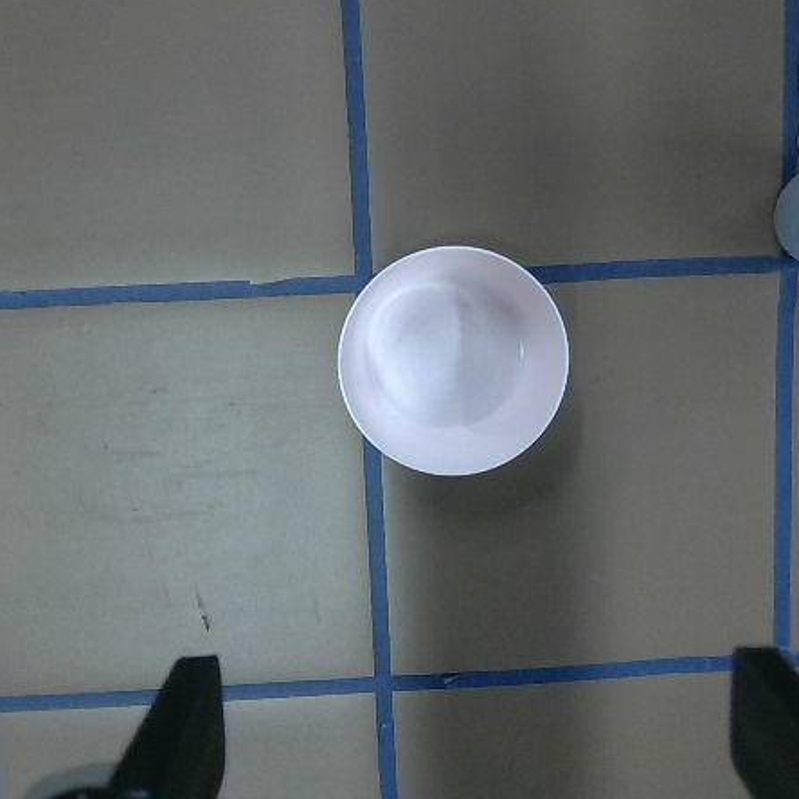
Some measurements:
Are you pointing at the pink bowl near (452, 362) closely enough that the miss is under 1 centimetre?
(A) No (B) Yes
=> A
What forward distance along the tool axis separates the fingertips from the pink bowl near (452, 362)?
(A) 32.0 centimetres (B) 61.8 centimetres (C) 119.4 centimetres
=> A
